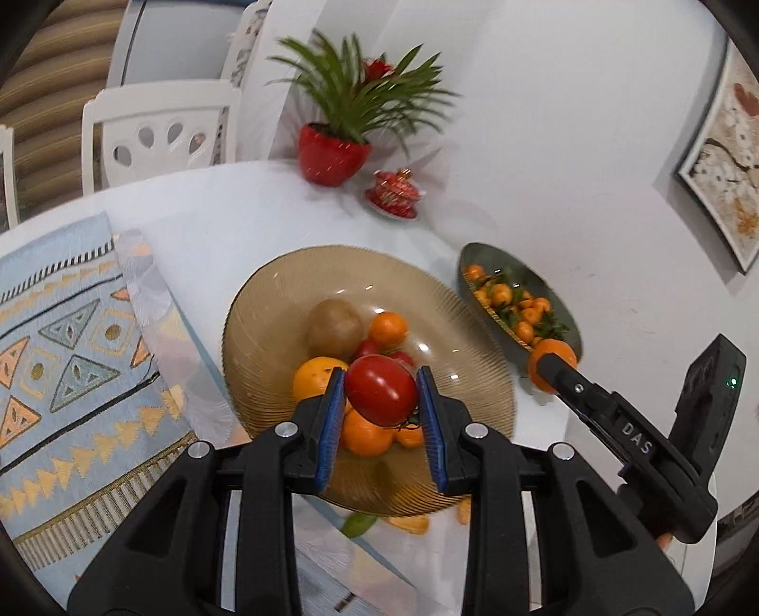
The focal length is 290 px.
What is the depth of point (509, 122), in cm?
44.8
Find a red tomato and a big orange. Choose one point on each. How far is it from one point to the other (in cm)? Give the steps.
Red tomato: at (380, 388), depth ≈ 11.0 cm
Big orange: at (312, 377), depth ≈ 22.6 cm
Offset in the image plane ≈ 6.0 cm
Depth offset = 22.6 - 11.0 = 11.6 cm
Distance = √(offset in the image plane² + depth offset²) = √(6.0² + 11.6²) = 13.1 cm
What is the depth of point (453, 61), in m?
0.446
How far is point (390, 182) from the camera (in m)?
0.530
